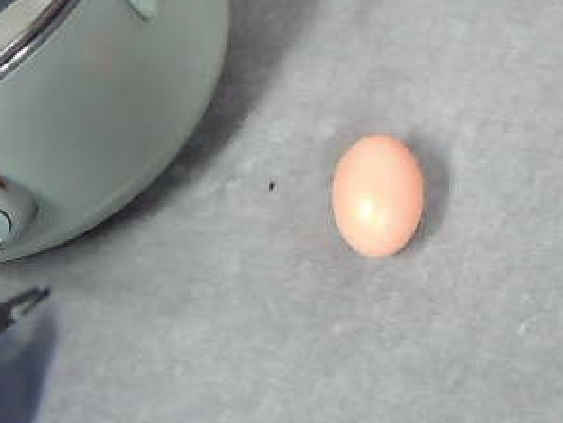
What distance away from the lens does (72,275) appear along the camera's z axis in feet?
1.480

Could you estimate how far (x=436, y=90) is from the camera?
1.406 feet

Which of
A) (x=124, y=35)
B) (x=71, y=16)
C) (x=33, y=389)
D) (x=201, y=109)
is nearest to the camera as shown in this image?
(x=33, y=389)

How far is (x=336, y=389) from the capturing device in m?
0.387

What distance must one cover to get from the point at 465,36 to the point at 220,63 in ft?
0.420

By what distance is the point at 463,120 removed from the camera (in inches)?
16.43

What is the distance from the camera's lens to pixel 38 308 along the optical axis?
14.4 cm

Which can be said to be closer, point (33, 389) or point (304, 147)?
point (33, 389)

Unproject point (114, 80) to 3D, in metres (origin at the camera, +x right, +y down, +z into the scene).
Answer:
(-0.071, -0.056, 0.372)

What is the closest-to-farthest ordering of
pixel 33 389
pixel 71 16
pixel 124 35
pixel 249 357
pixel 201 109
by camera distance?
pixel 33 389 < pixel 71 16 < pixel 124 35 < pixel 249 357 < pixel 201 109

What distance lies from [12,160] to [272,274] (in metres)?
0.129

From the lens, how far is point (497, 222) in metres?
0.392

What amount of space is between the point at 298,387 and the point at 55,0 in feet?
0.640

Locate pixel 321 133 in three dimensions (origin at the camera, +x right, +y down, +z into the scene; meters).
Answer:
(0.020, -0.040, 0.440)

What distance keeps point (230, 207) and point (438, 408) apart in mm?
146

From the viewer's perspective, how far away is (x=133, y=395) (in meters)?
0.416

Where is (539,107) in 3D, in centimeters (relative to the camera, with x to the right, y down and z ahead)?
(12.6, -5.1, 40.7)

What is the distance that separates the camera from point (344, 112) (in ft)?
1.444

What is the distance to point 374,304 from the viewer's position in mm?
396

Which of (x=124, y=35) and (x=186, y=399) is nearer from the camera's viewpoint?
(x=124, y=35)

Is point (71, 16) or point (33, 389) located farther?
point (71, 16)

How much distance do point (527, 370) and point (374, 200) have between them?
0.098 meters

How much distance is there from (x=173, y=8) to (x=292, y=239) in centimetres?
12.4
